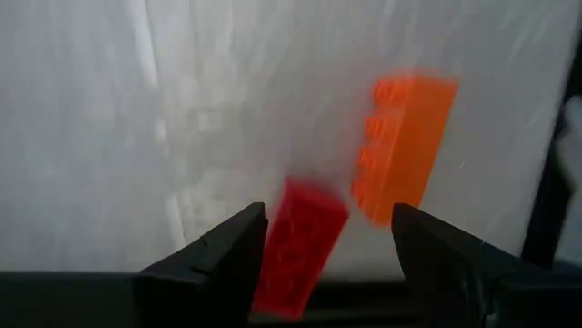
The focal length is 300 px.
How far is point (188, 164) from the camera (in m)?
0.158
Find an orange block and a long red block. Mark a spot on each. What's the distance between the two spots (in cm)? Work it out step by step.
Orange block: pixel (413, 97), depth: about 11.3 cm
Long red block: pixel (314, 213), depth: about 13.1 cm
Difference in the image plane: about 6.0 cm
Depth difference = 13.1 - 11.3 = 1.8 cm
Total distance = sqrt(difference in the image plane^2 + depth difference^2) = sqrt(6.0^2 + 1.8^2) = 6.3 cm
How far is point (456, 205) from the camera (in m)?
0.182
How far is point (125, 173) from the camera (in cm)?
15.6
